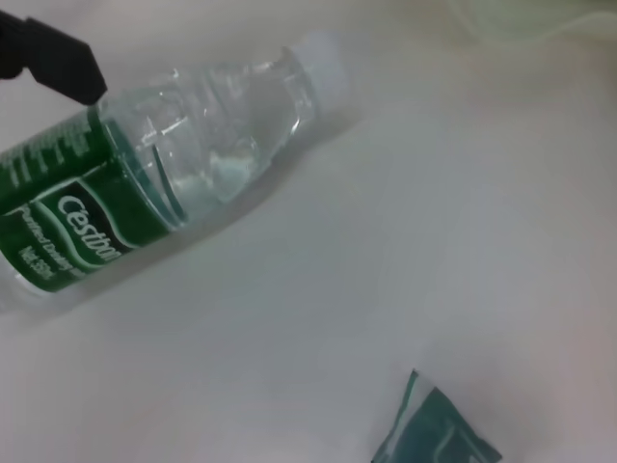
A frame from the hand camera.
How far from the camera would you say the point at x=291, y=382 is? Close to 24.0 cm.
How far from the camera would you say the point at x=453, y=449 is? Close to 22.4 cm.
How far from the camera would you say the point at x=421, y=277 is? Close to 24.8 cm.
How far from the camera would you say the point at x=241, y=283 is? Close to 25.7 cm.
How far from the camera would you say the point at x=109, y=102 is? Close to 23.1 cm.
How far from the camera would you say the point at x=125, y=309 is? Close to 26.0 cm.
